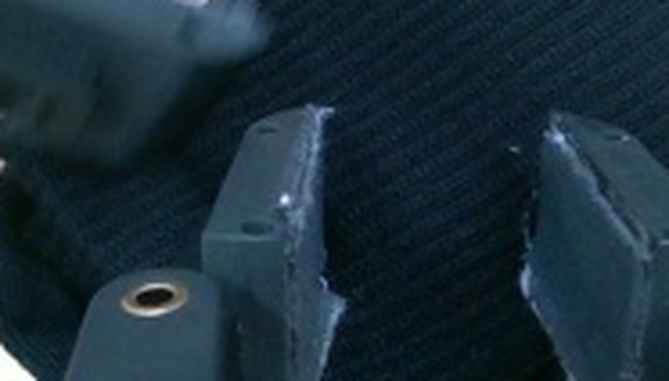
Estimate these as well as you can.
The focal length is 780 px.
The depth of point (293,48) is 11.7 centimetres.
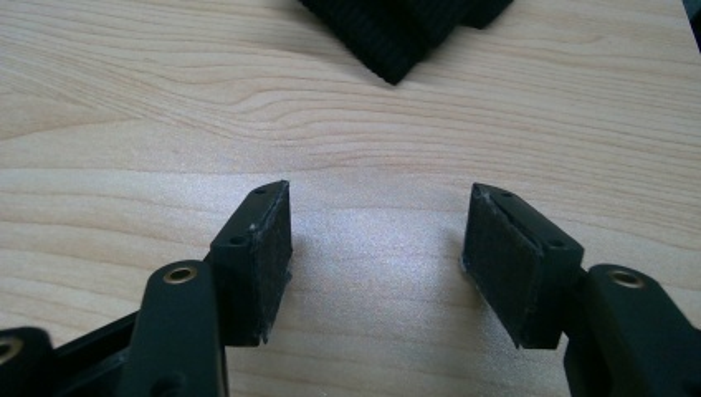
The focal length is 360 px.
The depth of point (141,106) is 13.6 centimetres.
